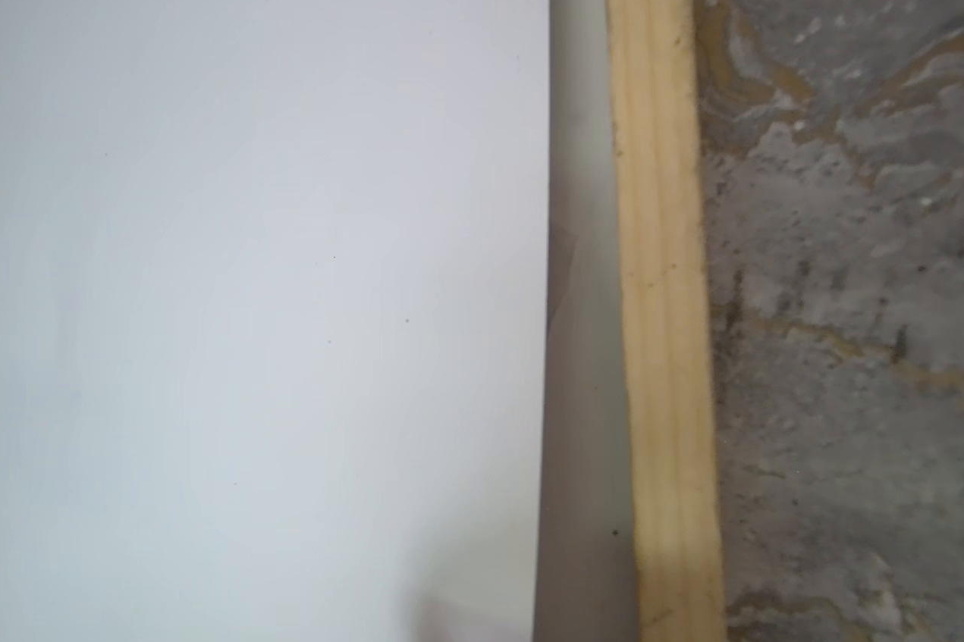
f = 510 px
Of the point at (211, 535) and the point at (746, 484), the point at (746, 484) is lower.
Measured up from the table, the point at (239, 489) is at 2.2 cm.
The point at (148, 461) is 2.0 cm above the table.
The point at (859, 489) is 0.0 cm above the table.
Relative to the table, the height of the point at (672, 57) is 1.6 cm.
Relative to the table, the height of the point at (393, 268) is 2.2 cm.
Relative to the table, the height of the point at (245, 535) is 2.2 cm.
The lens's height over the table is 11.9 cm.
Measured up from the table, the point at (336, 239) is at 2.2 cm.
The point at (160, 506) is 2.0 cm above the table.
